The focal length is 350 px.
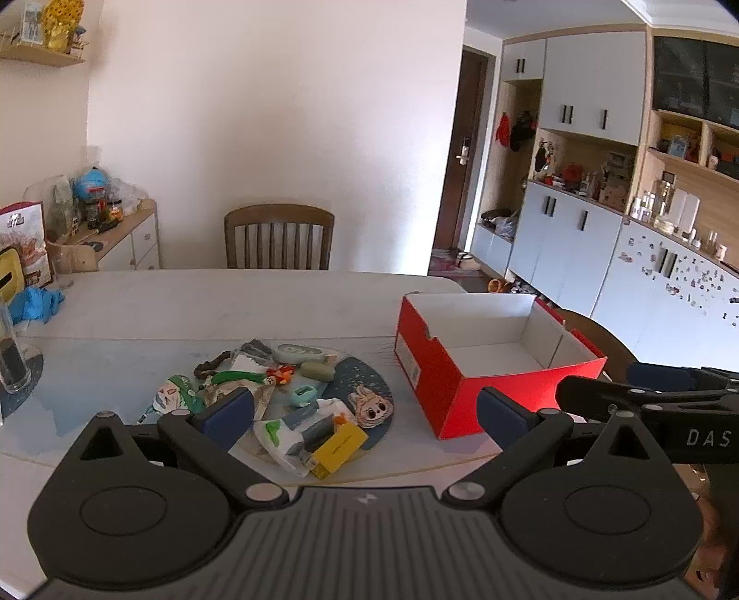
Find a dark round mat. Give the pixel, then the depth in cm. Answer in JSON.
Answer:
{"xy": [370, 374], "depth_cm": 52.9}

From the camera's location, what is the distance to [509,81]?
248.1 centimetres

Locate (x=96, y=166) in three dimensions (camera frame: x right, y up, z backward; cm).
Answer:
(-113.3, 59.7, -103.8)

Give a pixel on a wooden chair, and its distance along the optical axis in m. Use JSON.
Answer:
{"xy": [278, 238], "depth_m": 1.402}

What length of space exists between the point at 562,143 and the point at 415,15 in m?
1.876

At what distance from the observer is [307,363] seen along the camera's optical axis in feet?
1.684

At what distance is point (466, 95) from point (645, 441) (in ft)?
11.467

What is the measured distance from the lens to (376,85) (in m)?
1.228

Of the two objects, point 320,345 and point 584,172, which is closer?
point 320,345

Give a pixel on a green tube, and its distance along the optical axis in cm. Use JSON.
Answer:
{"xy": [236, 376], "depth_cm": 43.7}

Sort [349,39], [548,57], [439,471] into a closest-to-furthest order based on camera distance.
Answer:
[439,471]
[349,39]
[548,57]

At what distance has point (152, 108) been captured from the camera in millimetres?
1022

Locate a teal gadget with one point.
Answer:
[303, 395]

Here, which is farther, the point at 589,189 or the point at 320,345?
the point at 589,189

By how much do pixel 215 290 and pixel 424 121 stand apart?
117.4cm

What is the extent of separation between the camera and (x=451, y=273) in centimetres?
304.8

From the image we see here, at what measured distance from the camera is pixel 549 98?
2.030 metres

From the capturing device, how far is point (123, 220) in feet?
3.395

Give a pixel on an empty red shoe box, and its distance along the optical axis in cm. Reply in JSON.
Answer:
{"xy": [416, 356], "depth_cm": 50.0}

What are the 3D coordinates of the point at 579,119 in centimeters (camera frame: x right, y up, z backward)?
(150.4, 132.6, -181.3)

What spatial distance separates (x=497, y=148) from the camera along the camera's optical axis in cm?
288.4

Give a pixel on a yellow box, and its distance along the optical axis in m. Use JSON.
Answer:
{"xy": [340, 446], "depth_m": 0.355}

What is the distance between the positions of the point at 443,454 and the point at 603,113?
2.397 metres
